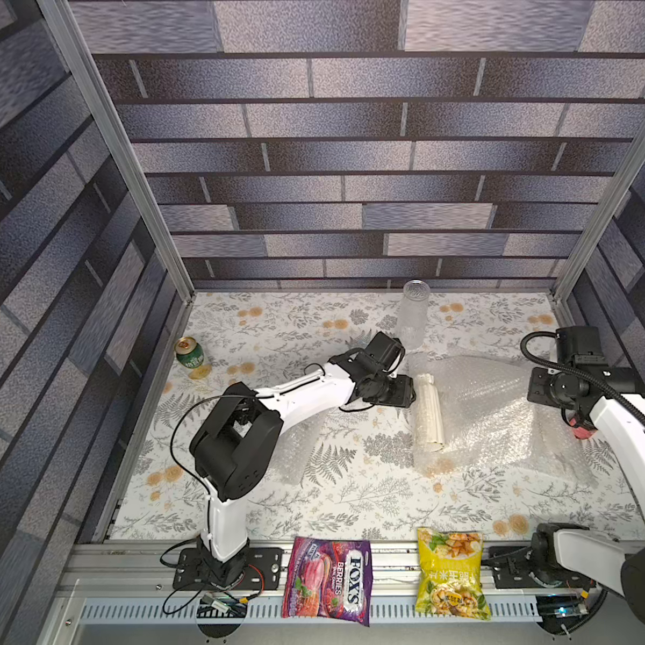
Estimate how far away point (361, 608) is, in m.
0.697
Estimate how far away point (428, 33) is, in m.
0.760
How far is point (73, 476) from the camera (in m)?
0.769
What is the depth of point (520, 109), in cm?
87.0
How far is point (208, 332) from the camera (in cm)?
113.6
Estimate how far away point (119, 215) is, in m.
0.925
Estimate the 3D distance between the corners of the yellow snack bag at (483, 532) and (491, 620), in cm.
13.9
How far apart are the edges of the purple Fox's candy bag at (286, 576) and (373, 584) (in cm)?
16.4
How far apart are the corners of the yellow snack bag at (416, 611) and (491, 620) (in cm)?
12.9
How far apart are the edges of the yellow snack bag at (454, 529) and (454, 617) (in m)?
0.143
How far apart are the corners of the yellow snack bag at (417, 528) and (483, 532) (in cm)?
12.9
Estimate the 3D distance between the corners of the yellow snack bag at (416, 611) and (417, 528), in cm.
13.7
